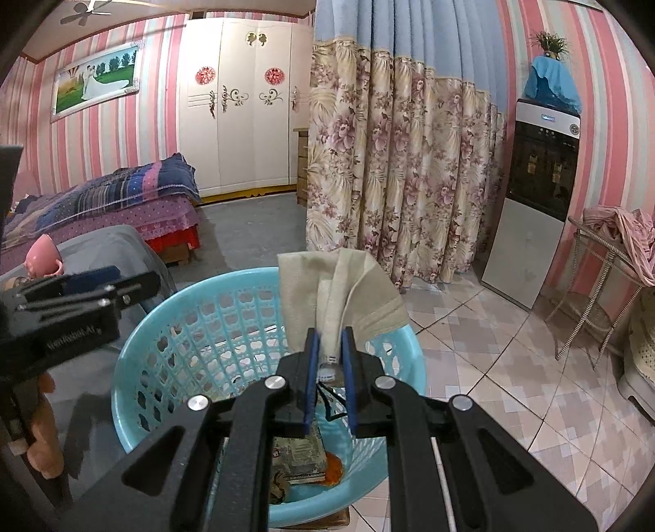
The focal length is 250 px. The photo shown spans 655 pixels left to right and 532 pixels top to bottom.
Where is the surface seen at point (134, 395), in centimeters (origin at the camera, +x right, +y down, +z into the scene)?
(-15.5, 10.2, 13.8)

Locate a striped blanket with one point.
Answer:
(111, 192)

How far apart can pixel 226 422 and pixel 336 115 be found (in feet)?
2.37

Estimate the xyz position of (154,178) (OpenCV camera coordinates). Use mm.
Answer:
(-888, -463, 1006)

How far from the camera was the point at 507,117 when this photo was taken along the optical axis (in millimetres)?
1017

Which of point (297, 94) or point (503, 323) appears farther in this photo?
point (297, 94)

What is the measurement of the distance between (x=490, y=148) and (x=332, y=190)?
92.7 centimetres

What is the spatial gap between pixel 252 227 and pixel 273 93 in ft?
5.39

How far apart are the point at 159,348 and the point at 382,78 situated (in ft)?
2.74

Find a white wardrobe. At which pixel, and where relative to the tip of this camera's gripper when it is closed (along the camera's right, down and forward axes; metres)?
[242,111], offset (-0.902, -1.688, 2.030)

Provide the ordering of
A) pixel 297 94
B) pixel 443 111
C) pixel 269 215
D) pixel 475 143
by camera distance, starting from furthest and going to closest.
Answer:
pixel 297 94, pixel 269 215, pixel 475 143, pixel 443 111

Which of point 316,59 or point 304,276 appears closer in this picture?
point 304,276

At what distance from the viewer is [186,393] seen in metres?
0.23

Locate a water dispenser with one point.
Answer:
(532, 197)

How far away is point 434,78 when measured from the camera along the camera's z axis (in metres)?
0.65

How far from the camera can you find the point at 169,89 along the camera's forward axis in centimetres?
198.8

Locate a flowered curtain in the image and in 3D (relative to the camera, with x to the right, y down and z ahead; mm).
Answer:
[393, 172], at (217, -319, 776)

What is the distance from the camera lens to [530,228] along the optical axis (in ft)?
3.00

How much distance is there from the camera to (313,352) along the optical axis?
101 mm

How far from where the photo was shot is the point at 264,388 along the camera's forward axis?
7.1cm

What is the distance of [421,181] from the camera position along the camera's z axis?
0.82 m

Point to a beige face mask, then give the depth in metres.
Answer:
(340, 295), 0.135 metres
